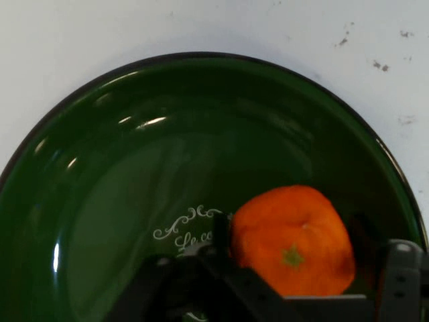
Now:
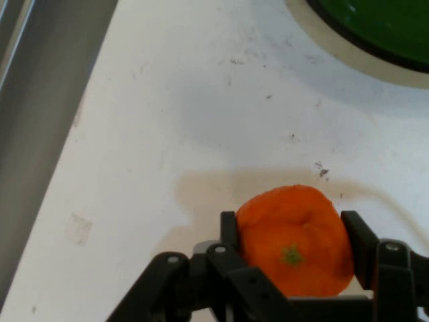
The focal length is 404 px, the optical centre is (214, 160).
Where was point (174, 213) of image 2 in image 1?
out of view
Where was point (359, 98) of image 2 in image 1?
out of view
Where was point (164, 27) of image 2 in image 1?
out of view
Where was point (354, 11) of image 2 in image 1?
out of view
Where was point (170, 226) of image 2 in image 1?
out of view
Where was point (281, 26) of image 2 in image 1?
out of view
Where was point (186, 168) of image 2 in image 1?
out of view
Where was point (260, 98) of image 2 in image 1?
out of view
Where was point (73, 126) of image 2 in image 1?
out of view
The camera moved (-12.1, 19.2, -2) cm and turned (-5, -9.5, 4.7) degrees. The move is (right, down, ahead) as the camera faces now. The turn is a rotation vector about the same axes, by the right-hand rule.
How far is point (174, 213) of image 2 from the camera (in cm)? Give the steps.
In image 1: out of view, so can't triangulate
Estimated depth ≈ 28.6 cm
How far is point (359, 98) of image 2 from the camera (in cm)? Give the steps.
In image 1: out of view, so can't triangulate
Estimated depth ≈ 25.9 cm
